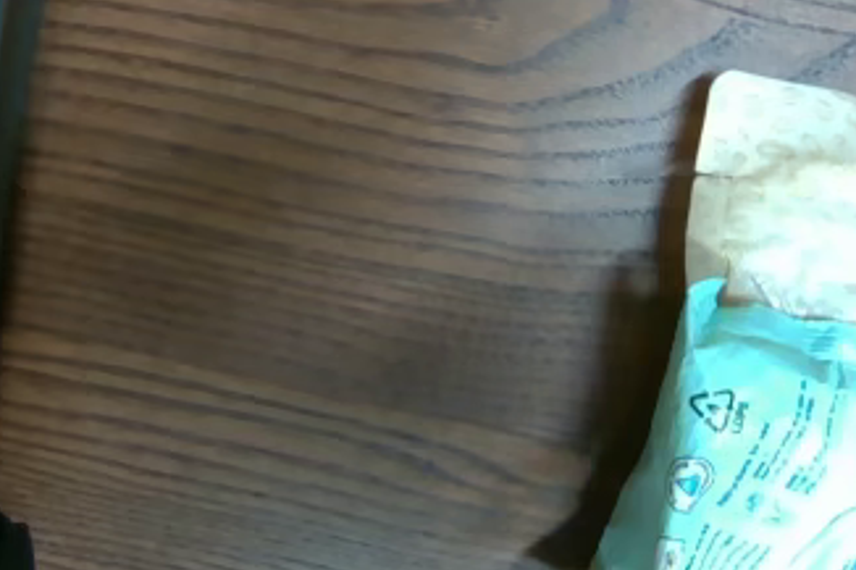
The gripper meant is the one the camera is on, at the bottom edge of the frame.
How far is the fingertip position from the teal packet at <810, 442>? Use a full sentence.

Measured from the fingertips, the teal packet at <810, 442> is 4.7 in away.

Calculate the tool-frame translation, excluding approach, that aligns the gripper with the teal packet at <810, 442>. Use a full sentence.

To center the teal packet at <810, 442> on the tool axis, the gripper moves 3.2 in right and 1.7 in down.

